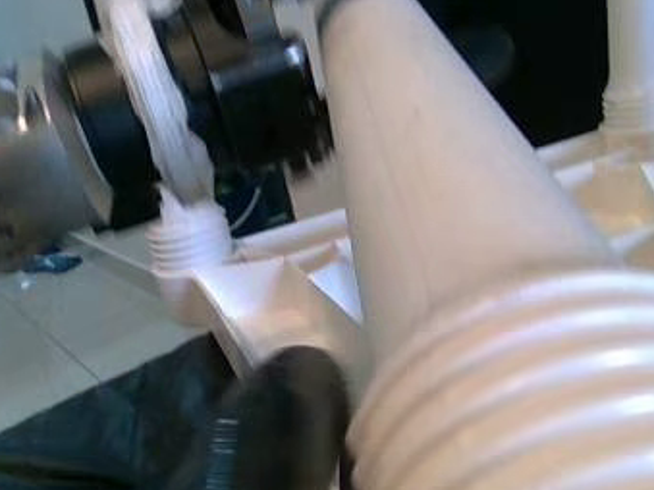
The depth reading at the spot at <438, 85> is sixteen centimetres.
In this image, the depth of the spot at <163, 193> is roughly twenty-two centimetres.
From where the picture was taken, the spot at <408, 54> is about seventeen centimetres away.
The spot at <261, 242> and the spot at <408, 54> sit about twenty-nine centimetres from each other.
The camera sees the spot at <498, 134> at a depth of fourteen centimetres.
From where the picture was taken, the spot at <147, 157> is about twenty-one centimetres away.
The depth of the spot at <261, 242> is forty-five centimetres.
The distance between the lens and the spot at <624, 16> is fifty-three centimetres.
